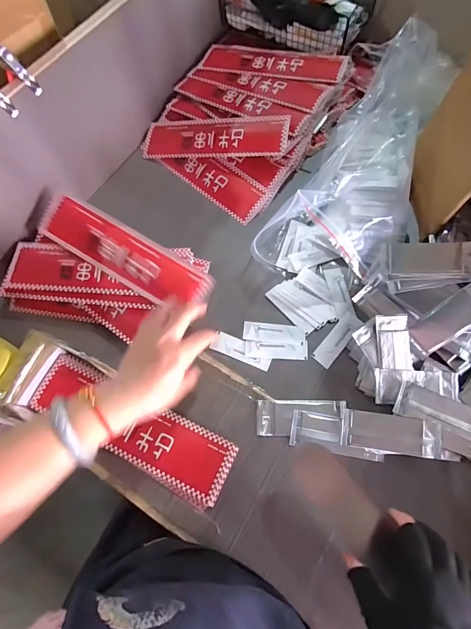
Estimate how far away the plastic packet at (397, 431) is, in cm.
42.9
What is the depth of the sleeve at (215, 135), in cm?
58.6
